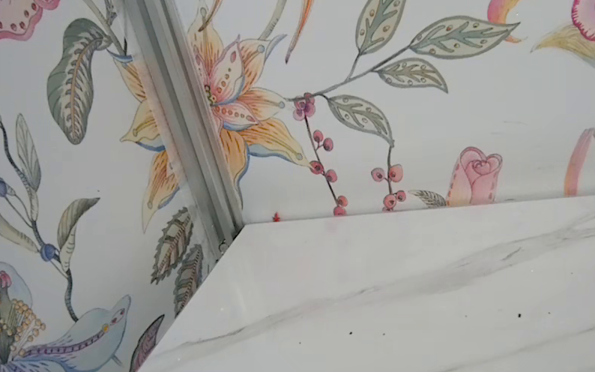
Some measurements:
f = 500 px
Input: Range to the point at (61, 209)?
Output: Looking through the camera, the point at (61, 209) is about 40.0 cm away.
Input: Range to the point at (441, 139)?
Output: Looking through the camera, the point at (441, 139) is about 48.9 cm away.
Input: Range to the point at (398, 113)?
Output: Looking through the camera, the point at (398, 113) is about 49.3 cm away.
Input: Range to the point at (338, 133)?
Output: Looking through the camera, the point at (338, 133) is about 51.9 cm away.
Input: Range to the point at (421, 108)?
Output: Looking through the camera, the point at (421, 108) is about 48.5 cm away.
